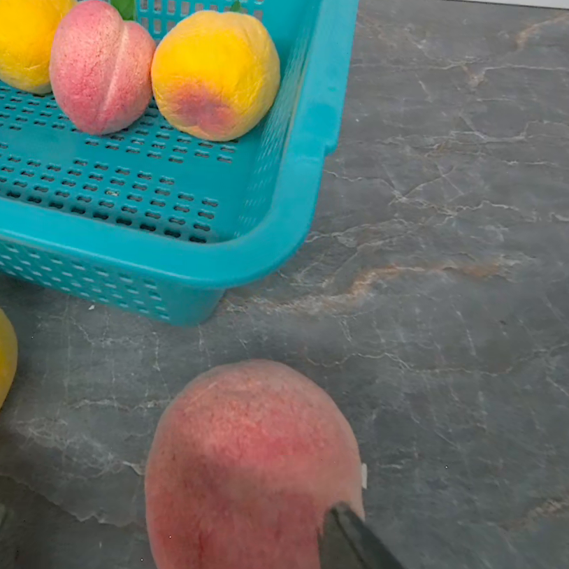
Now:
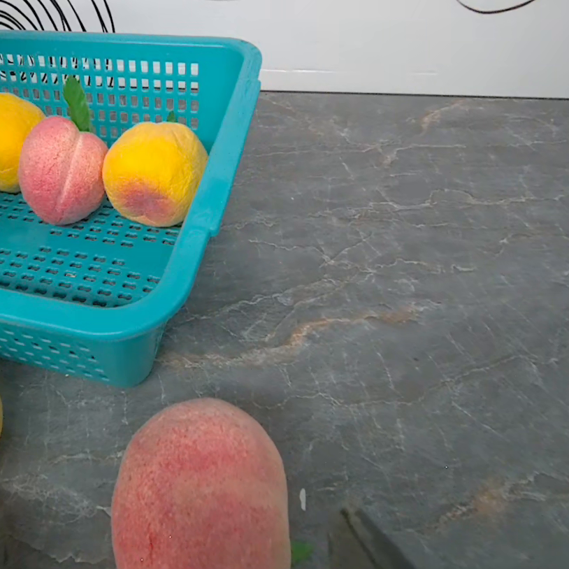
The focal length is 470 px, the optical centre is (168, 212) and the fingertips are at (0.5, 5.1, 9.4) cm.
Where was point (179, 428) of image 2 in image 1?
[238, 402]
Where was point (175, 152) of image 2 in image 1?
[245, 50]
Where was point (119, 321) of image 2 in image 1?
[208, 263]
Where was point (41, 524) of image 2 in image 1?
[60, 476]
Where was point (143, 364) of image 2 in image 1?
[208, 309]
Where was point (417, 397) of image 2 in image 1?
[504, 368]
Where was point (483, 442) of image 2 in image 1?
out of view
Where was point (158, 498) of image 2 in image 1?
[210, 490]
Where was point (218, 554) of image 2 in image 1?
out of view
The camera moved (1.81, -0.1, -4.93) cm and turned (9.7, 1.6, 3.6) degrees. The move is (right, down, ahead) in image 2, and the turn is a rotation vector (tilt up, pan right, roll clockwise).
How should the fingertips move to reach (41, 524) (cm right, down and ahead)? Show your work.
Match in image 1: (60, 476)
Lens distortion: small
Without the rotation = (60, 476) rotated by (-9.7, -1.6, -3.6) degrees = (53, 603)
Shift in y = 603 - 524 = 79 px
Pixels from centre = 603 - 212 = 391 px
Depth = (focal length · move down - pixels from centre · move ahead) / shift = (470 · (-0.1) - 391 · (-4.93)) / 79 = (-47 - (-1927.63)) / 79 = 1880.63 / 79 = 23.8 cm
Right of the camera ≈ -6.4 cm
Down from the camera ≈ 14.7 cm
Offset = (right, down, depth) - fingertips = (-6.4, 14.7, 23.8) - (0.5, 5.1, 9.4) = (-6.9, 9.6, 14.4) cm
Between the fingers? no
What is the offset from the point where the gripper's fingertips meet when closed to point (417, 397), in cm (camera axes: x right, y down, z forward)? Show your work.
Match in image 1: (504, 368)
Lens distortion: small
Without the rotation = (504, 368) rotated by (-9.7, -1.6, -3.6) degrees = (519, 435)
Shift in x = 519 - 417 = 102 px
Pixels from centre = 519 - 168 = 351 px
Depth = (focal length · move right - pixels from centre · move ahead) / shift = (470 · 1.81 - 351 · (-4.93)) / 102 = (850.7 - (-1730.43)) / 102 = 2581.13 / 102 = 25.3 cm
Right of the camera ≈ 13.5 cm
Down from the camera ≈ 9.3 cm
Offset = (right, down, depth) - fingertips = (13.5, 9.3, 25.3) - (0.5, 5.1, 9.4) = (13.0, 4.2, 15.9) cm
Between the fingers? no
